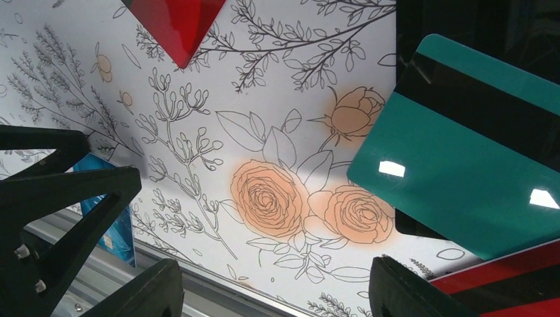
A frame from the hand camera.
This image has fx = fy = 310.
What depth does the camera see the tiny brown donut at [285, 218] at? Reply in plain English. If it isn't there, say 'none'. none
what is distance of the teal card at [468, 177] to the camera
Reply in plain English. If it isn't there, say 'none'. Roughly 9.5 cm from the viewpoint.
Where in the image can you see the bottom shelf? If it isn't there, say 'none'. none
